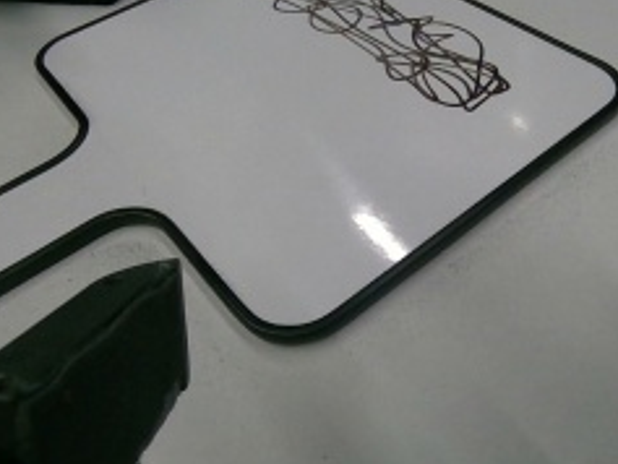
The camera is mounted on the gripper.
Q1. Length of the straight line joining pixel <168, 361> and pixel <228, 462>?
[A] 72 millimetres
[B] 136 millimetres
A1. [A]

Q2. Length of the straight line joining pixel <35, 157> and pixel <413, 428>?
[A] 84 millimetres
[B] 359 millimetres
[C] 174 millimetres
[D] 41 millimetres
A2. [C]

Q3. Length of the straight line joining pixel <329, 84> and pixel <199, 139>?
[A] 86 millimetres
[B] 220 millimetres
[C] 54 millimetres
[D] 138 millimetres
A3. [C]

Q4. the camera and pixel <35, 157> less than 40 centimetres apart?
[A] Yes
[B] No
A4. [A]

